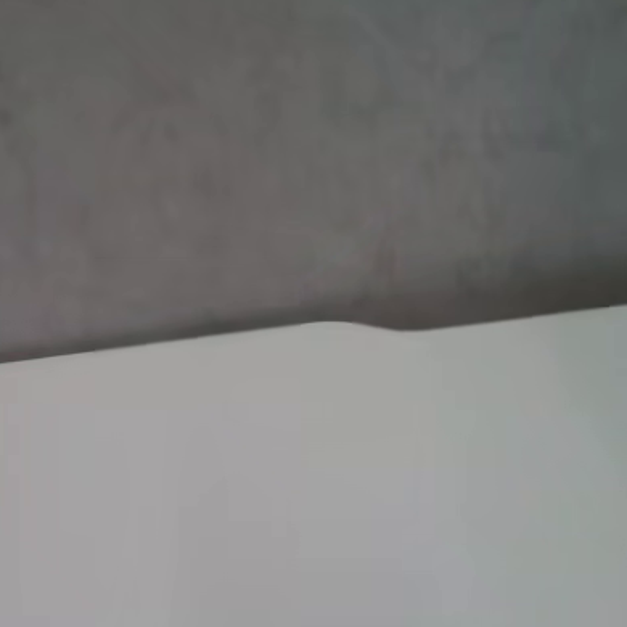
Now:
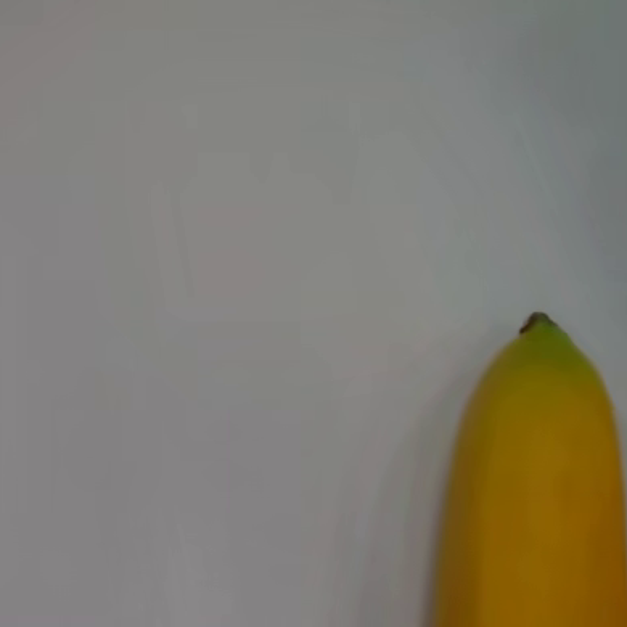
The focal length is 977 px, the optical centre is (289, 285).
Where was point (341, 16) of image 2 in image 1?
[515, 495]
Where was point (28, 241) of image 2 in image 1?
out of view
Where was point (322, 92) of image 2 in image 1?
[509, 562]
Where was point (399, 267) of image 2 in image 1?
out of view
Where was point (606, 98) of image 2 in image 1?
out of view
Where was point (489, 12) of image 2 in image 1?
out of view
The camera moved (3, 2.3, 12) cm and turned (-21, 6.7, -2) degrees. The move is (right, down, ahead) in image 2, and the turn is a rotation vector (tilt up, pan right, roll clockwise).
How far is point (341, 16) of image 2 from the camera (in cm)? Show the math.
In image 1: (515, 495)
Lens distortion: small
Without the rotation = (515, 495) rotated by (21, -6.7, 2) degrees = (393, 137)
Shift in y = 137 - 16 = 121 px
Pixels from centre = 137 - 285 = -148 px
Depth = (focal length · move down - pixels from centre · move ahead) / shift = (977 · 2.3 - (-148) · 12) / 121 = (2247.1 - (-1776)) / 121 = 4023.1 / 121 = 33.2 cm
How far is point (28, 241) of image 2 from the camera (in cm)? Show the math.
In image 1: out of view, so can't triangulate
Estimated depth ≈ 27.2 cm
